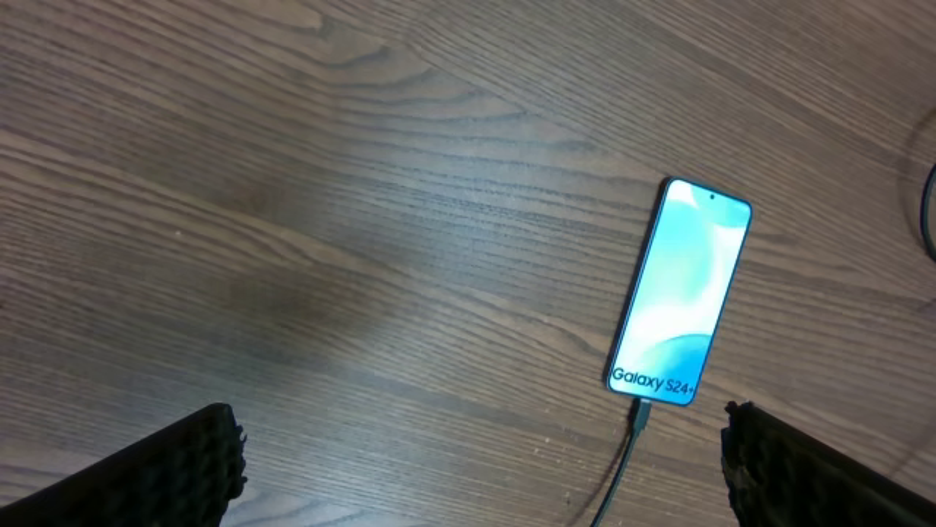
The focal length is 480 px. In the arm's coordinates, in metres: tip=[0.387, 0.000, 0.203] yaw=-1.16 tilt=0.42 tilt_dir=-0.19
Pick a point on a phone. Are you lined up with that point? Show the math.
Phone: pixel (699, 226)
Going straight down, the gripper lands at: (384, 281)
Offset right in the picture ≈ 0.221 m
Offset up in the picture ≈ 0.036 m
Picture right, in the arm's axes = (cos(yaw), sin(yaw)) = (cos(-1.16), sin(-1.16)) = (0.399, -0.917)
Picture up, in the arm's axes = (-sin(yaw), cos(yaw)) = (0.917, 0.399)
Move = offset right × picture right + offset up × picture up = 0.221 × (0.399, -0.917) + 0.036 × (0.917, 0.399) = (0.121, -0.188) m
Goal = tip + move = (0.387, 0.000) + (0.121, -0.188) = (0.508, -0.188) m
Distance to move = √(0.121² + (-0.188)²) = 0.224 m
Lined up (within 0.02 m)? 0.224 ≥ 0.02, so no
